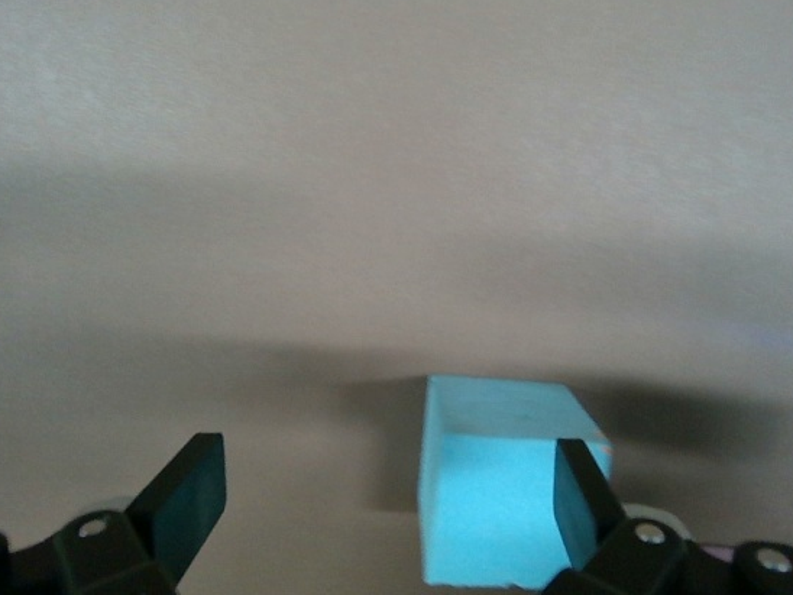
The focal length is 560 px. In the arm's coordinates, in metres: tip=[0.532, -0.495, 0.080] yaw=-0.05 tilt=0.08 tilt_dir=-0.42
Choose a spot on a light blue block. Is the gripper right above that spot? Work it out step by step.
Light blue block: pixel (497, 494)
Going straight down, the gripper lands at: (389, 372)
Gap right in the image ≈ 0.036 m
Gap up in the image ≈ -0.024 m
Image right, in the arm's axes = (cos(yaw), sin(yaw)) = (cos(-0.05), sin(-0.05)) = (0.999, -0.050)
Image up, in the arm's axes = (-sin(yaw), cos(yaw)) = (0.050, 0.999)
Move = gap right · image right + gap up · image up = 0.036 · (0.999, -0.050) + (-0.024) · (0.050, 0.999) = (0.035, -0.026) m
New position = tip + move = (0.532, -0.495) + (0.035, -0.026) = (0.567, -0.521) m
Distance to move = √(0.035² + (-0.026)²) = 0.044 m
Lined up (within 0.02 m)? 0.044 ≥ 0.02, so no
